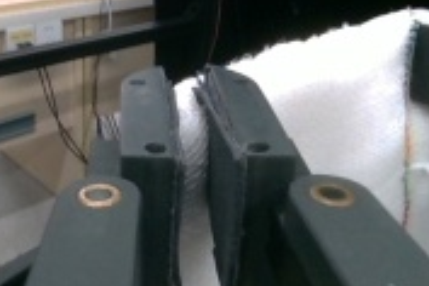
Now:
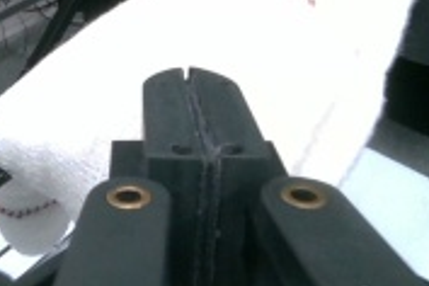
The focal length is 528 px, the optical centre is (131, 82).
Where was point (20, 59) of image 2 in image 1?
hidden
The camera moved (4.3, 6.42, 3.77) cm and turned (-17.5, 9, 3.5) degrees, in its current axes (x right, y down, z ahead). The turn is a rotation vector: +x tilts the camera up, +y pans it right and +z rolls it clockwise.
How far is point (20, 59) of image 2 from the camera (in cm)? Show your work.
In image 1: hidden, so can't triangulate
Depth by eye ~ 163.5 cm
